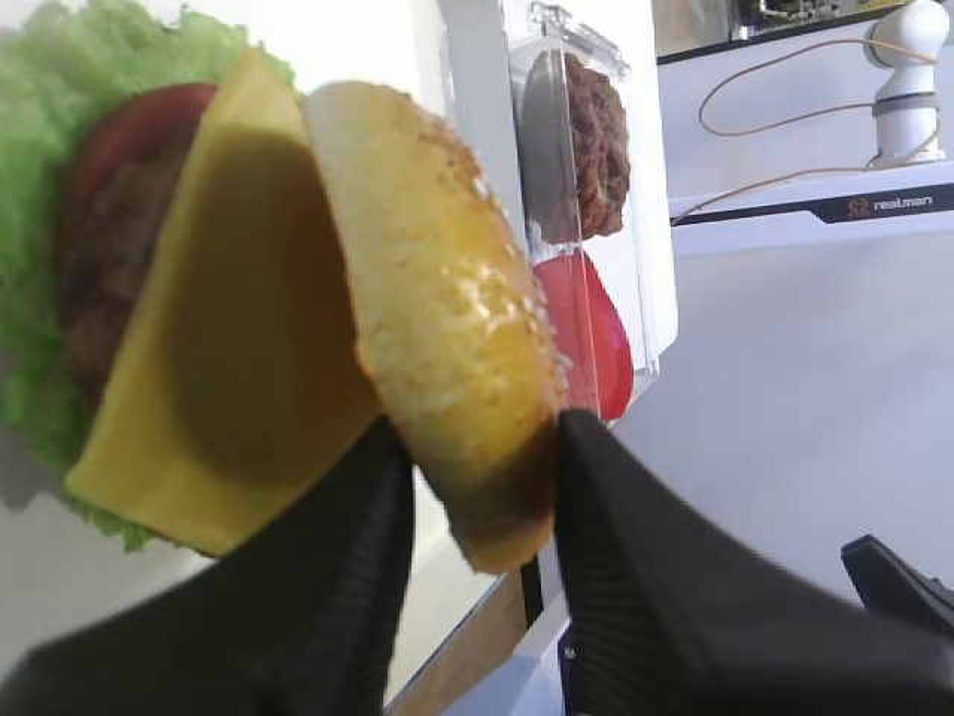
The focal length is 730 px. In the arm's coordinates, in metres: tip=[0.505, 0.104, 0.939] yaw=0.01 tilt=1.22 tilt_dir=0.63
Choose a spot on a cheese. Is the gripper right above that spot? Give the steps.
Cheese: pixel (240, 394)
Going straight down, the gripper lands at: (485, 491)
Error right in the image ≈ -0.016 m
Error up in the image ≈ 0.017 m
Image right, in the arm's axes = (cos(yaw), sin(yaw)) = (cos(0.01), sin(0.01)) = (1.000, 0.010)
Image up, in the arm's axes = (-sin(yaw), cos(yaw)) = (-0.010, 1.000)
Move = error right × image right + error up × image up = -0.016 × (1.000, 0.010) + 0.017 × (-0.010, 1.000) = (-0.016, 0.017) m
New position = tip + move = (0.505, 0.104) + (-0.016, 0.017) = (0.489, 0.121) m
Distance to move = √((-0.016)² + 0.017²) = 0.023 m
Lined up (within 0.02 m)? 0.023 ≥ 0.02, so no
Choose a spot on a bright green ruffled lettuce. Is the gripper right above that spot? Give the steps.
Bright green ruffled lettuce: pixel (75, 66)
Going straight down, the gripper lands at: (485, 491)
Error right in the image ≈ -0.033 m
Error up in the image ≈ 0.075 m
Image right, in the arm's axes = (cos(yaw), sin(yaw)) = (cos(0.01), sin(0.01)) = (1.000, 0.010)
Image up, in the arm's axes = (-sin(yaw), cos(yaw)) = (-0.010, 1.000)
Move = error right × image right + error up × image up = -0.033 × (1.000, 0.010) + 0.075 × (-0.010, 1.000) = (-0.034, 0.075) m
New position = tip + move = (0.505, 0.104) + (-0.034, 0.075) = (0.471, 0.179) m
Distance to move = √((-0.034)² + 0.075²) = 0.082 m
Lined up (within 0.02 m)? 0.082 ≥ 0.02, so no
